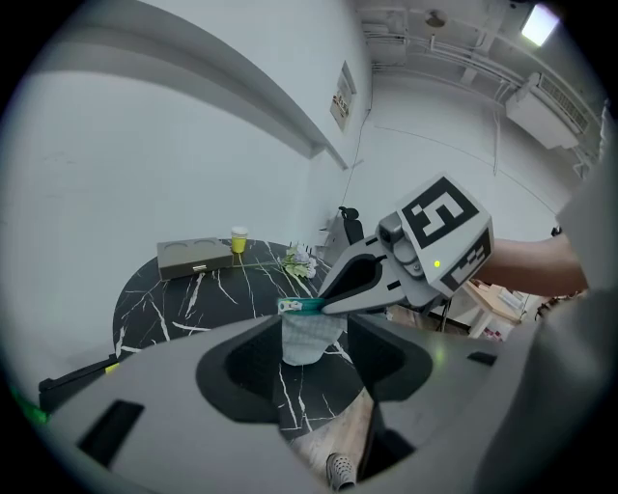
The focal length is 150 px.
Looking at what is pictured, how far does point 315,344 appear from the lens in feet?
0.659

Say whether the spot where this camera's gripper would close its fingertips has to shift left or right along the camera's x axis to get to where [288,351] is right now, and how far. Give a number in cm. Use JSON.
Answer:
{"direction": "left", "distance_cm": 4.6}

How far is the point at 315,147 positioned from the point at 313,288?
45.71 inches

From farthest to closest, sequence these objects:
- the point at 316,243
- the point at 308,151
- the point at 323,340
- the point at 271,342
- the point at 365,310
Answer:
the point at 316,243 → the point at 308,151 → the point at 323,340 → the point at 365,310 → the point at 271,342

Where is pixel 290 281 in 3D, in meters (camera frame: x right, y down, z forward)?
(-0.079, 0.129, 0.511)

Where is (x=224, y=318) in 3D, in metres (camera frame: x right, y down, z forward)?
(-0.204, 0.171, 0.289)

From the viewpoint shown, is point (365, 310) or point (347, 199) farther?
point (347, 199)

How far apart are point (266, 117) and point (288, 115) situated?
0.147m

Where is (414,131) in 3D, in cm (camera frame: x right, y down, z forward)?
(124.8, -139.1, 128.7)

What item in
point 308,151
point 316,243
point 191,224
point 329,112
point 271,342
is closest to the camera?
point 271,342

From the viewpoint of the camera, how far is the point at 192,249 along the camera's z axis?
427 millimetres

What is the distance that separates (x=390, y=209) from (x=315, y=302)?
1.795 metres

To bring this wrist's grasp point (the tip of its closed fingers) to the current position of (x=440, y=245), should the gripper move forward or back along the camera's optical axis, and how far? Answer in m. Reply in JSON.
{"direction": "back", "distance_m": 0.026}

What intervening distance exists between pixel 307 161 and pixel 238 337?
4.300 feet

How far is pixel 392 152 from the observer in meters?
1.465

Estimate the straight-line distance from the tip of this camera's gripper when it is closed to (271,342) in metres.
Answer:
0.047

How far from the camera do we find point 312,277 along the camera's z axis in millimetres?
561

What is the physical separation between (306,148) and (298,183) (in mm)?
301

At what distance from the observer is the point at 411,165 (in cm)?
140.3

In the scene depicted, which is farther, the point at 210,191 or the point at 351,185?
the point at 351,185

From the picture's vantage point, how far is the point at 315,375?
0.223 m

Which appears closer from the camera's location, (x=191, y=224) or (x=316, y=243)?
(x=191, y=224)

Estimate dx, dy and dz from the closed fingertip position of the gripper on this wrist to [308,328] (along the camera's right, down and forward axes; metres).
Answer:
(-0.013, 0.058, 0.070)

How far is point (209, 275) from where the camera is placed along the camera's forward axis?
40.7 centimetres

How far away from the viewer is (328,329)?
0.188 metres

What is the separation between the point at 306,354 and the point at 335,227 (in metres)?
1.745

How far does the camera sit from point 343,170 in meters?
1.628
